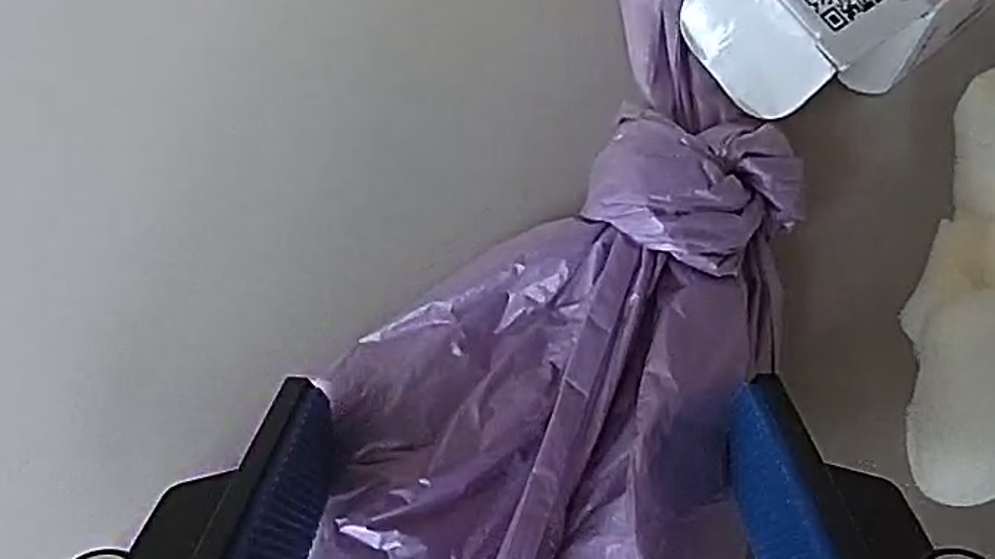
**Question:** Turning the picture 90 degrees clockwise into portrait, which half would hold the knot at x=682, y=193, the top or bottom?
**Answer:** Bottom.

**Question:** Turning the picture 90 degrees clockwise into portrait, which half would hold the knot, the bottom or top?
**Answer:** Bottom.

